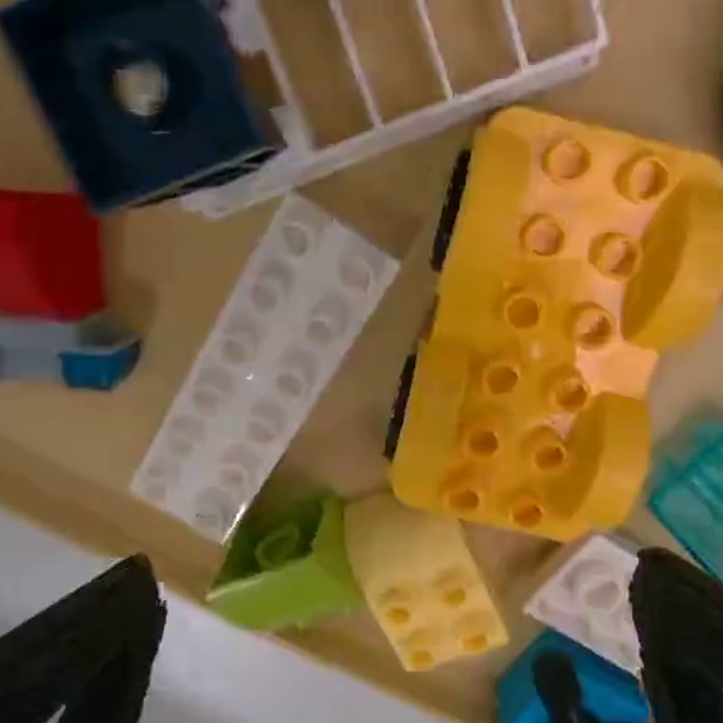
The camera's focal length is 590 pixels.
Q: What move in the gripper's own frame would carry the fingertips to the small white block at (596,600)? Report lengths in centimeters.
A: right 5.8 cm / down 6.4 cm / forward 5.5 cm
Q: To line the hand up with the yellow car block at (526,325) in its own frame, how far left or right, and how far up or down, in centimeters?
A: right 2.7 cm / up 2.6 cm
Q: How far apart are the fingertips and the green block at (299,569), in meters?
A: around 0.066 m
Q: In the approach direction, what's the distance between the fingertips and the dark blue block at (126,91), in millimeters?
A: around 37 mm
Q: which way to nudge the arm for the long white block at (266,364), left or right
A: left
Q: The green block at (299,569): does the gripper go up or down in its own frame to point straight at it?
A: down
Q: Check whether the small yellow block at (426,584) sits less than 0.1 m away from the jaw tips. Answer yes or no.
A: yes
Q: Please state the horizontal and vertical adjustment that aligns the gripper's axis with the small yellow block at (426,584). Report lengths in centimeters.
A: right 0.8 cm / down 5.2 cm
